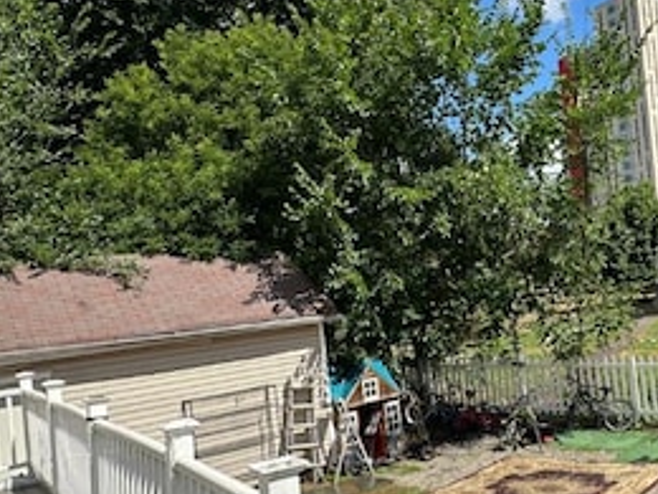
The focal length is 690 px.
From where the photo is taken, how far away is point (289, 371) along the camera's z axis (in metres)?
11.6

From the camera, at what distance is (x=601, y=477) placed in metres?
7.51

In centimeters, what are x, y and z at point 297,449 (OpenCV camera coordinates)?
(-37, 310, 1088)

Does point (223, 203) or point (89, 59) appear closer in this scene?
point (223, 203)

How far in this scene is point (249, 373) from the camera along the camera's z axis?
37.2 feet

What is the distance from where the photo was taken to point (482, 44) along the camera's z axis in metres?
11.8

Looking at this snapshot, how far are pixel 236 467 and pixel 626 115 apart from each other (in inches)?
347

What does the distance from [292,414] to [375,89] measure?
537 centimetres

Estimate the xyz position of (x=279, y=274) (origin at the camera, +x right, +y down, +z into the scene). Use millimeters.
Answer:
(-703, 505, 12686)

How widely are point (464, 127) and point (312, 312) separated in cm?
409

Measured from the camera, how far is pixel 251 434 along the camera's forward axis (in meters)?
11.0

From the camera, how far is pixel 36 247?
12.7 meters

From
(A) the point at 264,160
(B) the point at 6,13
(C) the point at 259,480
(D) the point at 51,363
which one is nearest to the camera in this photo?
(C) the point at 259,480

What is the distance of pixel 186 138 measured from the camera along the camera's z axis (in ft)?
51.9

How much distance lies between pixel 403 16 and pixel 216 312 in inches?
227

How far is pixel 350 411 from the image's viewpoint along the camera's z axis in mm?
9736

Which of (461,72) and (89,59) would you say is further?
(89,59)

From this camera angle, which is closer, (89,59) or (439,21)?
(439,21)

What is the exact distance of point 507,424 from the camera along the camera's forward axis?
1040 cm

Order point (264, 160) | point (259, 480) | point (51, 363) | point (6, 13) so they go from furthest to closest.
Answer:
point (6, 13) → point (264, 160) → point (51, 363) → point (259, 480)

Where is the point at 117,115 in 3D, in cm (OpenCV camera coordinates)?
(-421, -280, 1680)

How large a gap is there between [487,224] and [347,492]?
479 centimetres

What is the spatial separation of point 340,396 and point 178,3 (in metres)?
13.1
